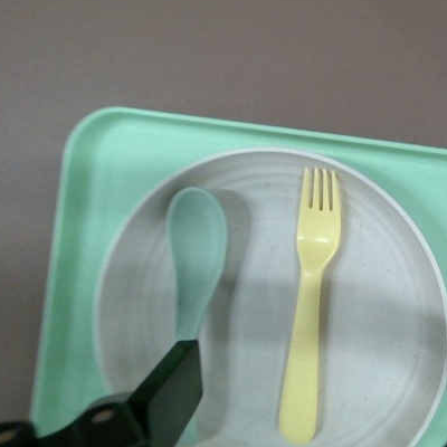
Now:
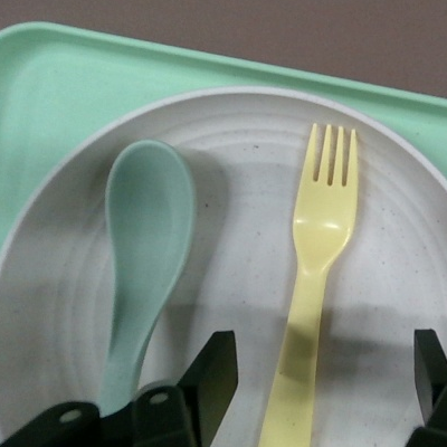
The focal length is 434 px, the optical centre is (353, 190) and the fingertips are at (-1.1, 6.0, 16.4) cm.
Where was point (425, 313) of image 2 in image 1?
[396, 300]
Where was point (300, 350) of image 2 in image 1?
[306, 332]
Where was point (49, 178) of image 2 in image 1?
[129, 217]
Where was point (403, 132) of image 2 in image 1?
[373, 168]
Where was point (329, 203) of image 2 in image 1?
[321, 224]
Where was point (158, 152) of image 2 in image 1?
[199, 195]
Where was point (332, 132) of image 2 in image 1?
[319, 173]
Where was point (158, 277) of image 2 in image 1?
[204, 280]
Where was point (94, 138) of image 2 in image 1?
[156, 188]
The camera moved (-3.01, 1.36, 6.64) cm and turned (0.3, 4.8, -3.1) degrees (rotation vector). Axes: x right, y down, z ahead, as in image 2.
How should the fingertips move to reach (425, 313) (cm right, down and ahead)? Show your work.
Same point in image 1: (396, 300)
Lens distortion: small
Corrected for the turn = (396, 300) rotated by (-0.3, -4.8, 3.1) degrees = (354, 303)
Parallax in x = 354 - 425 = -71 px
Pixels from centre = 354 - 353 = 1 px
Depth = (focal length · move right - pixels from centre · move ahead) / parallax = (434 · (-3.01) - 1 · 6.64) / (-71) = (-1306.34 - 6.64) / (-71) = -1312.98 / (-71) = 18.5 cm
Right of the camera = (x - centre x) · depth / focal length = (425 - 353) · 18.5 / 434 = 3.1 cm
Down from the camera = (y - centre y) · depth / focal length = (313 - 190) · 18.5 / 434 = 5.2 cm
Offset = (right, down, depth) - fingertips = (3.1, 5.2, 18.5) - (-1.1, 6.0, 16.4) = (4.2, -0.8, 2.1) cm
Is that point where the fingertips would close? no
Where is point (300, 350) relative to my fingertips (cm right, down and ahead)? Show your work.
Same point in image 1: (306, 332)
Lens distortion: small
Corrected for the turn = (306, 332) rotated by (-0.3, -4.8, 3.1) degrees = (261, 333)
Parallax in x = 261 - 300 = -39 px
Pixels from centre = 261 - 353 = -92 px
Depth = (focal length · move right - pixels from centre · move ahead) / parallax = (434 · (-3.01) - (-92) · 6.64) / (-39) = (-1306.34 - (-610.88)) / (-39) = -695.46 / (-39) = 17.8 cm
Right of the camera = (x - centre x) · depth / focal length = (300 - 353) · 17.8 / 434 = -2.2 cm
Down from the camera = (y - centre y) · depth / focal length = (350 - 190) · 17.8 / 434 = 6.6 cm
Offset = (right, down, depth) - fingertips = (-2.2, 6.6, 17.8) - (-1.1, 6.0, 16.4) = (-1.1, 0.6, 1.4) cm
Is that point where the fingertips would close? maybe
